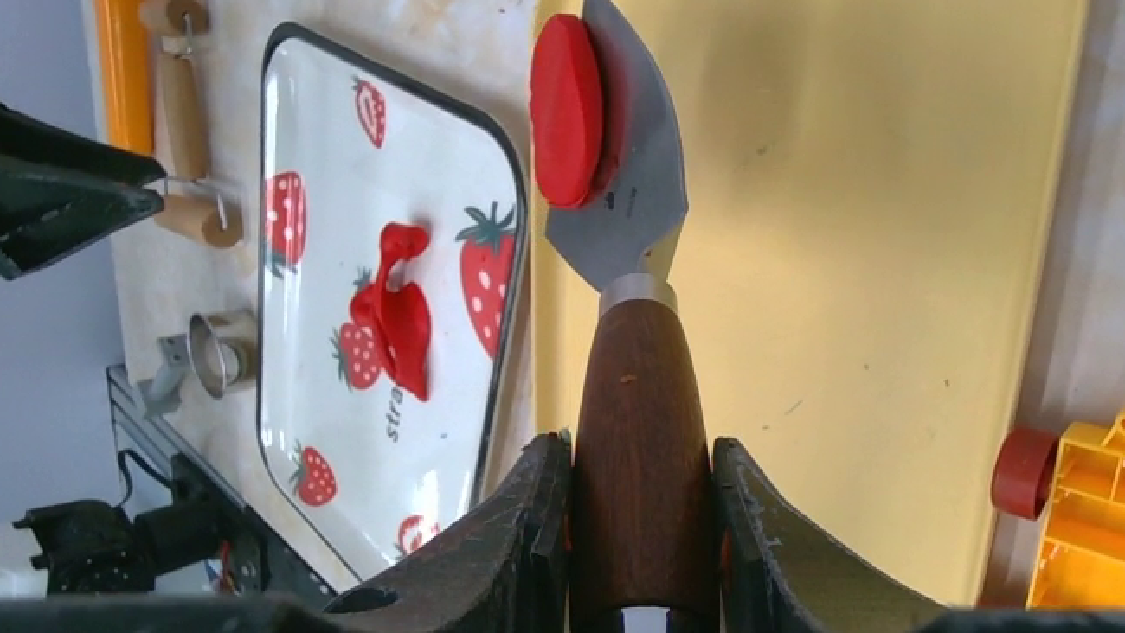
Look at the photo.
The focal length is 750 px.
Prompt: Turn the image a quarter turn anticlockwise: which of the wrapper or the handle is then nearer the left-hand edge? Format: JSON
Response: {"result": "the wrapper"}

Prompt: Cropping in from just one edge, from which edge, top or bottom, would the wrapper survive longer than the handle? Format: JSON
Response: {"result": "bottom"}

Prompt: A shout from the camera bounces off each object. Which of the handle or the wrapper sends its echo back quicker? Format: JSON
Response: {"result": "the handle"}

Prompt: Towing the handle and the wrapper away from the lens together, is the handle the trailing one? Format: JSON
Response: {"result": "yes"}

